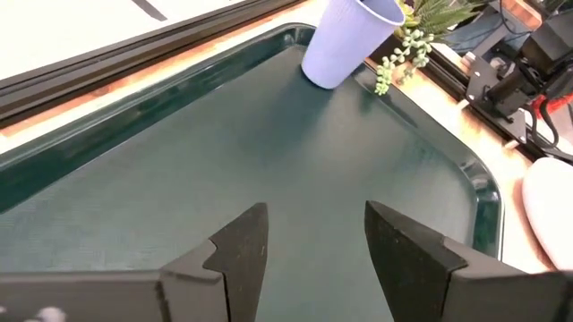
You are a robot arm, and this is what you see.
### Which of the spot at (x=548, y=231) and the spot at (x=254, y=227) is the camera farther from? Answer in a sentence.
I'd go with the spot at (x=548, y=231).

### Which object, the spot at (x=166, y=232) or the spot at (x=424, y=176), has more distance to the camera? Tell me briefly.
the spot at (x=424, y=176)

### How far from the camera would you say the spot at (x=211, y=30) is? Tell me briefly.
31.9cm.

